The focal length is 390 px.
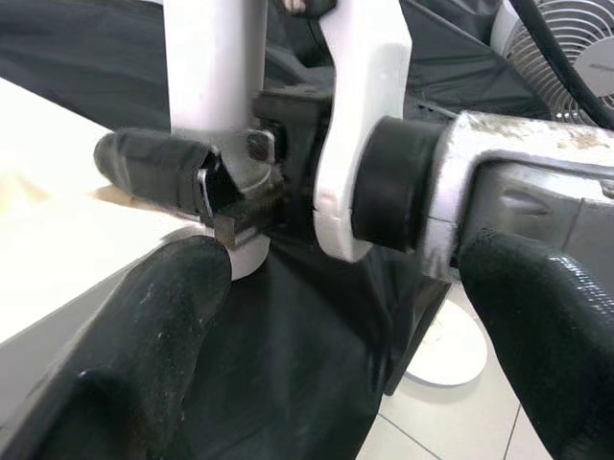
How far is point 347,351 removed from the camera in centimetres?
16.4

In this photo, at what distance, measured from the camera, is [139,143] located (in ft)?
0.439

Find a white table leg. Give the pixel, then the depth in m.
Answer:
(212,86), 0.132 m

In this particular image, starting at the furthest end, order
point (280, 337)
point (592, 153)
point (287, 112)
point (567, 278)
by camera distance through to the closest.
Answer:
point (280, 337) > point (287, 112) > point (592, 153) > point (567, 278)

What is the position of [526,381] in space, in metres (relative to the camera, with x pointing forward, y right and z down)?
(0.073, 0.041, 0.029)

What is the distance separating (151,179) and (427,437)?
86.7 centimetres

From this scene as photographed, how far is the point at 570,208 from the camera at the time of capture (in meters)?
0.093

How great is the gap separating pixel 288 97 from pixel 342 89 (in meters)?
0.021

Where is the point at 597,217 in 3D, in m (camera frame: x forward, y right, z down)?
(0.091, 0.068, -0.003)

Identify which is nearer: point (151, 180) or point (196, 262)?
point (196, 262)

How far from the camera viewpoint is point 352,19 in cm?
10.3

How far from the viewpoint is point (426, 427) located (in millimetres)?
819

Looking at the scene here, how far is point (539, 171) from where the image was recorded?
0.323 feet

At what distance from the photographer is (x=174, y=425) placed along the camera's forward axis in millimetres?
69

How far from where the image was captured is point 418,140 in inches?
4.43

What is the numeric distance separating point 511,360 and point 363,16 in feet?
0.299

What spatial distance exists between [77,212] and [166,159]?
0.150ft

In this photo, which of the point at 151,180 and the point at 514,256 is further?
the point at 151,180
